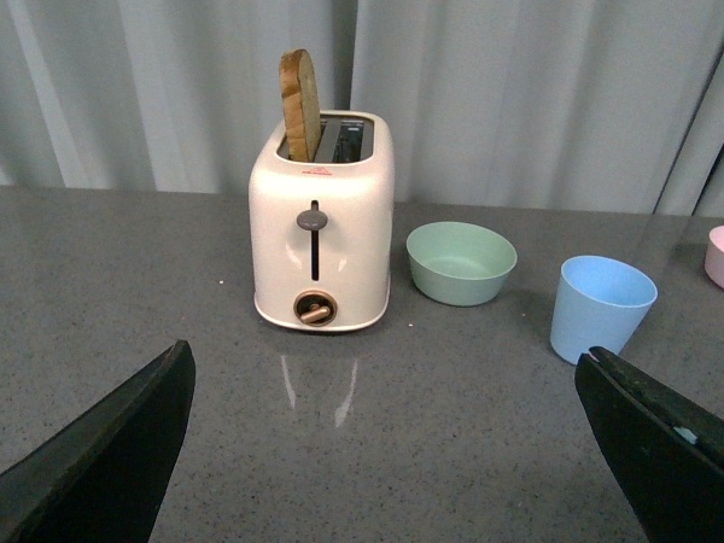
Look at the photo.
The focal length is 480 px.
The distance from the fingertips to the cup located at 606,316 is 365 mm.
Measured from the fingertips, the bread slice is 363 mm away.
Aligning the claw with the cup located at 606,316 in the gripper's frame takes 213 mm to the right and 169 mm down.
